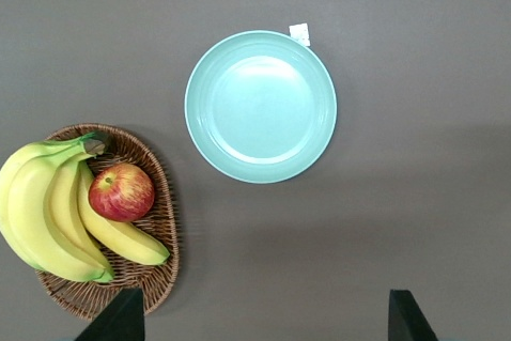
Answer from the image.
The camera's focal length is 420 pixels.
Suppose the red-yellow apple leans over sideways onto the small white tag at [298, 32]. Which side of the red-yellow apple should be propped, left or right, camera's view?
Options: right | left
Answer:
right
Suppose the plate at [261, 94] and the red-yellow apple traded containers that were each made to measure. Which would end up not fitting, the red-yellow apple or the plate at [261, 94]?
Options: the plate | the red-yellow apple
Answer:
the plate
To get the red-yellow apple more centred, should the arm rotate the camera a bit left?
Options: yes | no
Answer:
yes
